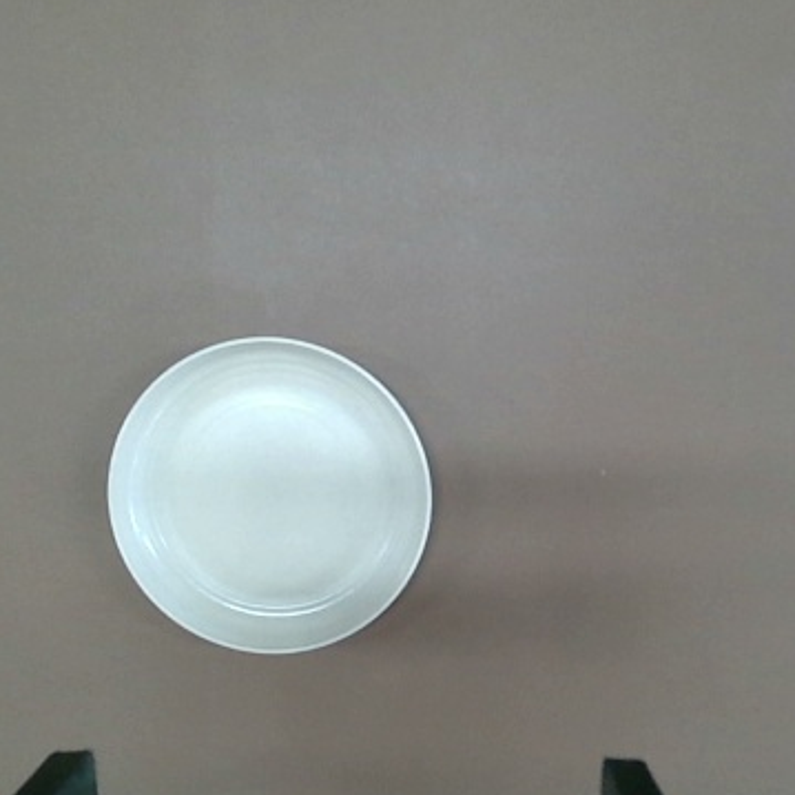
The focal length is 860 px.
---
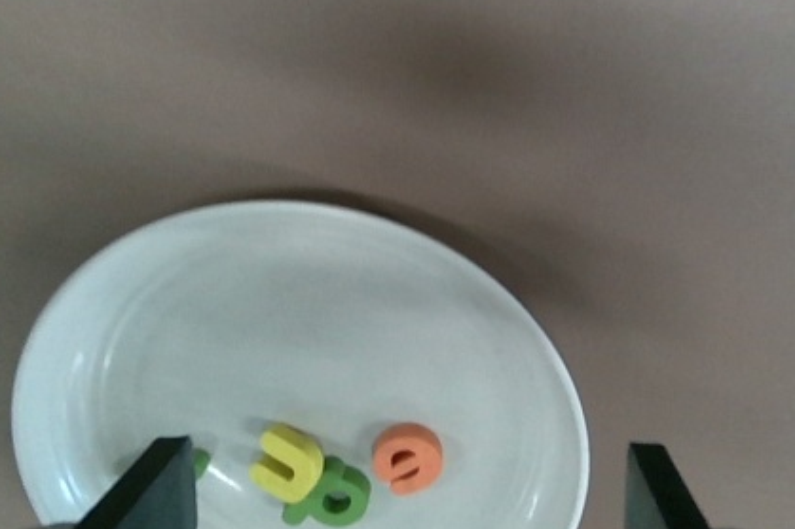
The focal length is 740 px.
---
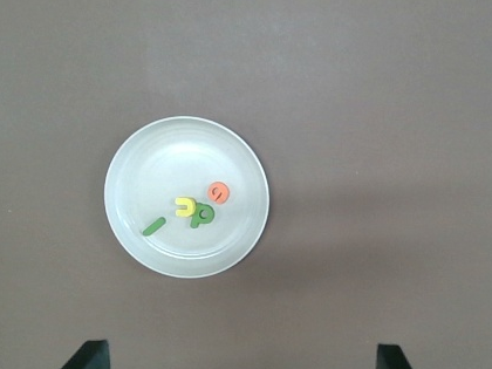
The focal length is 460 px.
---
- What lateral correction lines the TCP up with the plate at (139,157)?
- left 15.3 centimetres
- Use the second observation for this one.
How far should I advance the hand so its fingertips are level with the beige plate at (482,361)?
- 9.6 centimetres
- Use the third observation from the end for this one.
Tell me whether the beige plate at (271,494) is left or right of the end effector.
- left
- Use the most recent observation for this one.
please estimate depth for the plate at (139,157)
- 55.5 centimetres
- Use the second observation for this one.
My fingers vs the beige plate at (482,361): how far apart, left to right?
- right 1.8 centimetres
